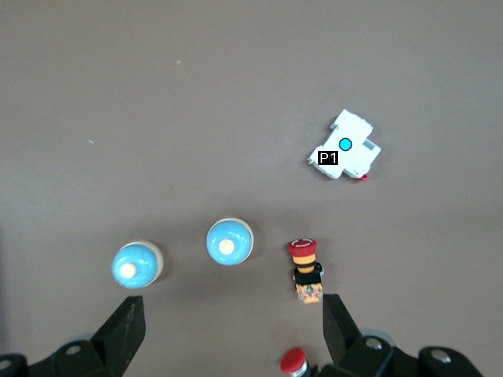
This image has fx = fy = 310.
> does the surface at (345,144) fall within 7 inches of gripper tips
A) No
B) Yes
A
